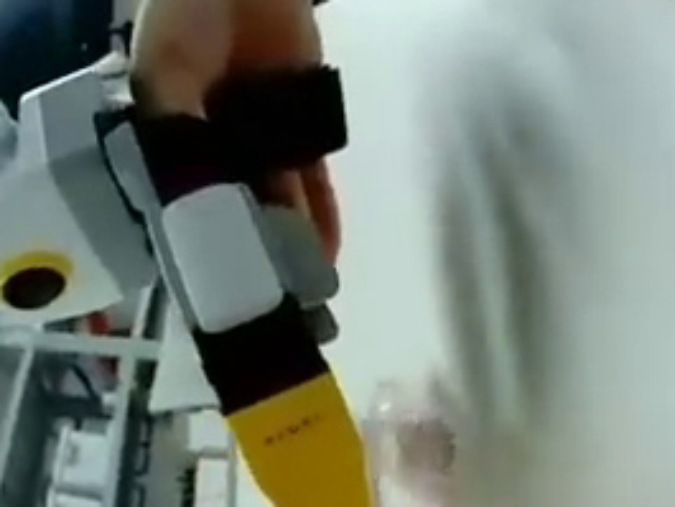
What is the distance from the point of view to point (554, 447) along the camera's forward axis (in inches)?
6.76

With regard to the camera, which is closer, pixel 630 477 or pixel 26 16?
pixel 630 477

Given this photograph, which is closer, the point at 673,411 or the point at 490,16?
the point at 673,411

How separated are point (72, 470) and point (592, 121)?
299.1 cm

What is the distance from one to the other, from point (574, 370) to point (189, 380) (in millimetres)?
1603

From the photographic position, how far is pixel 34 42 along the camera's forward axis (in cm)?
431.4

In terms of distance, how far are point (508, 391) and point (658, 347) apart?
0.09 m

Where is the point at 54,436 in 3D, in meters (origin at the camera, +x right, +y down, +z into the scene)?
(-1.848, 1.081, 2.990)

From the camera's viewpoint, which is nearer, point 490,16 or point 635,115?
point 635,115

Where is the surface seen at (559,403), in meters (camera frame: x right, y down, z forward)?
(0.079, 0.050, 0.175)

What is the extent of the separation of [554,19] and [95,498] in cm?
296.7

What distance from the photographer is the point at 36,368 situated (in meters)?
2.83

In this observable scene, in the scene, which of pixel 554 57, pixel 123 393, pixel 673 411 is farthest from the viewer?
pixel 123 393

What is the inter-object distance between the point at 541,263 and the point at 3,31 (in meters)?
5.09

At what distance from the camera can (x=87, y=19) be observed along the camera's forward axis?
4.99 m

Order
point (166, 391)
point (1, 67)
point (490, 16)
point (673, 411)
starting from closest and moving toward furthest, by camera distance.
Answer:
point (673, 411) < point (490, 16) < point (166, 391) < point (1, 67)

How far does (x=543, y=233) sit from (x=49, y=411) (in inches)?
139.67

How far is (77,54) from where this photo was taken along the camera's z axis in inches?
200.46

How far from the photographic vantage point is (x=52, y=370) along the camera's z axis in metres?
3.11

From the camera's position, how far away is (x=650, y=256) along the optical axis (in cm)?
14.6

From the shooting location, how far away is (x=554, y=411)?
6.96 inches

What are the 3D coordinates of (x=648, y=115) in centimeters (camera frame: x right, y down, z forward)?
(10.0, -5.2, 15.5)

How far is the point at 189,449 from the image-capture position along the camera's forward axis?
3069 mm
